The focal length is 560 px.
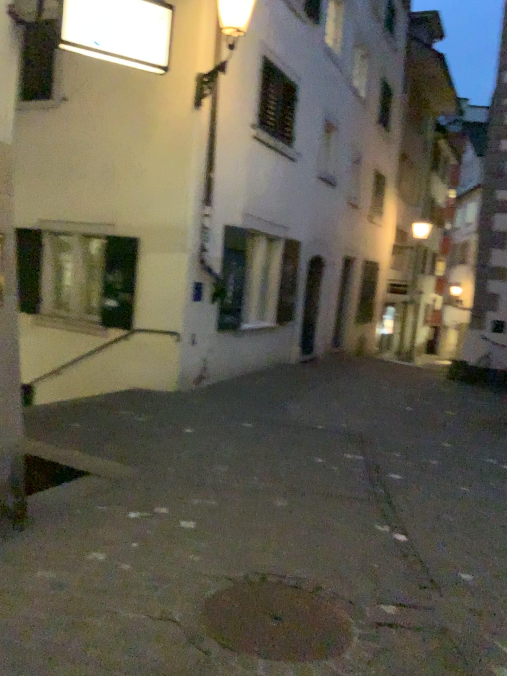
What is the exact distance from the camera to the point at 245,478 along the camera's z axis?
15.7 feet

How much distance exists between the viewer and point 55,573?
2.81m

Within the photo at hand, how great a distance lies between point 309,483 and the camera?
15.8ft

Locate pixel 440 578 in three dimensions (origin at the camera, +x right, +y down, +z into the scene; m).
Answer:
(1.09, 1.43, 3.27)

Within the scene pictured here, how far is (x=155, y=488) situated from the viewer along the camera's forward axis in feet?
14.3

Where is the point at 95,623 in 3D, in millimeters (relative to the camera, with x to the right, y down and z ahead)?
(-664, 1234, 2379)

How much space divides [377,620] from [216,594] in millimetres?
791

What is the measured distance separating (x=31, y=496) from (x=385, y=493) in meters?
2.77

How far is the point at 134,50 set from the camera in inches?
147

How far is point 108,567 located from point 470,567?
7.01 feet

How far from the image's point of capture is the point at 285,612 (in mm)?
2686

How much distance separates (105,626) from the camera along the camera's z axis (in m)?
2.37

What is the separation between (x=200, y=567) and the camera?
120 inches

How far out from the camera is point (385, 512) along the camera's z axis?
4.28 metres

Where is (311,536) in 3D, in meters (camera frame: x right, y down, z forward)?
(0.39, 1.35, 3.71)
